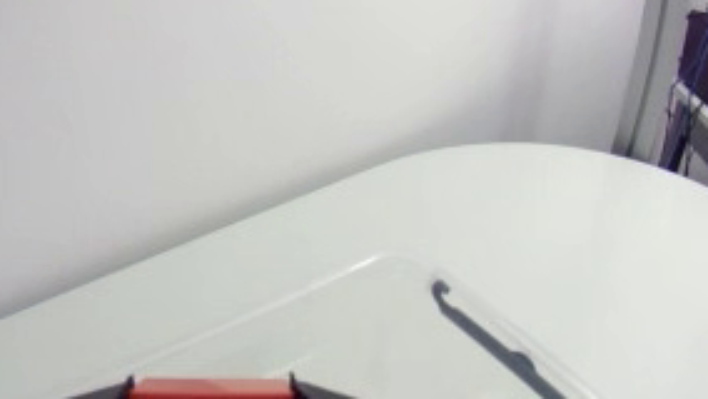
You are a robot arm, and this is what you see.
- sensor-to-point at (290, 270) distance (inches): 22.1
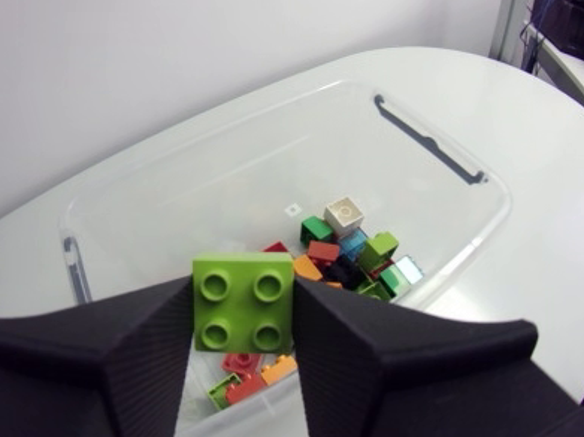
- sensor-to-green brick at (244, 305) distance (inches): 4.1
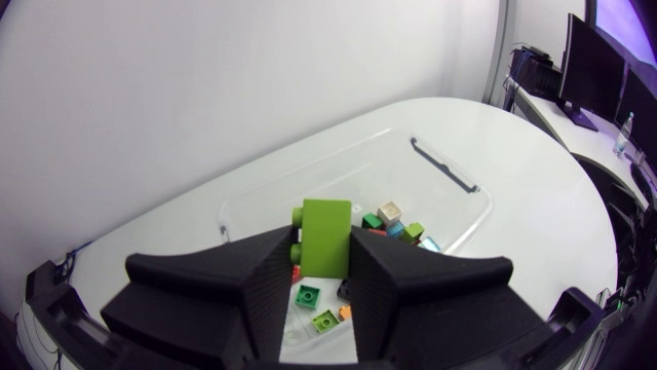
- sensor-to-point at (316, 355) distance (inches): 9.9
